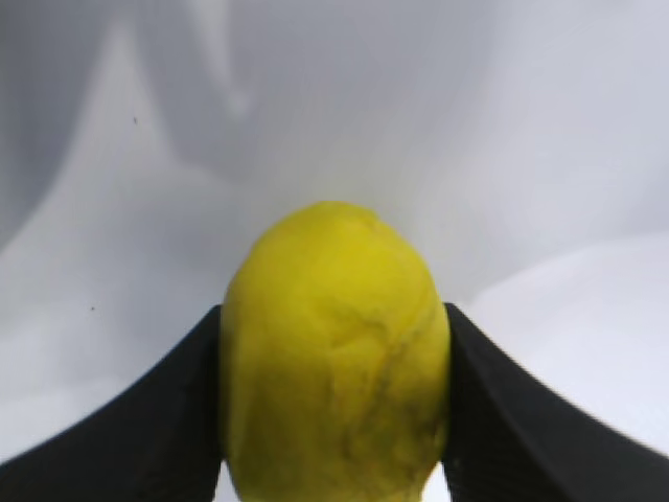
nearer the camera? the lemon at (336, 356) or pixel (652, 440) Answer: the lemon at (336, 356)
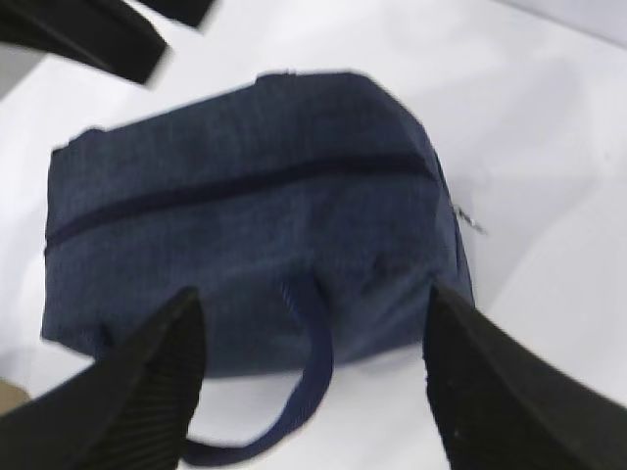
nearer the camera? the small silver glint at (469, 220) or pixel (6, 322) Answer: the small silver glint at (469, 220)
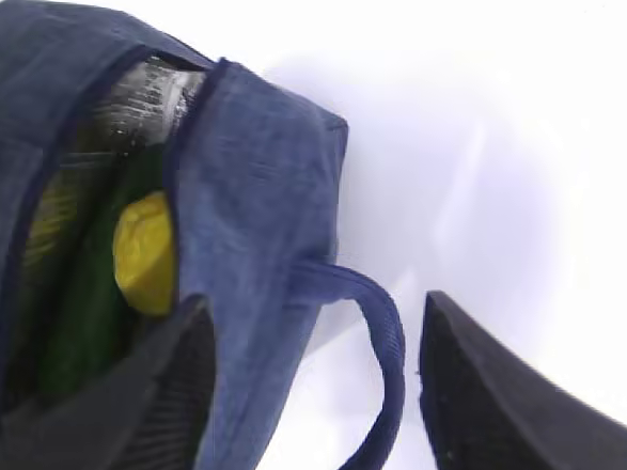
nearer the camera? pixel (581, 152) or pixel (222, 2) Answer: pixel (581, 152)
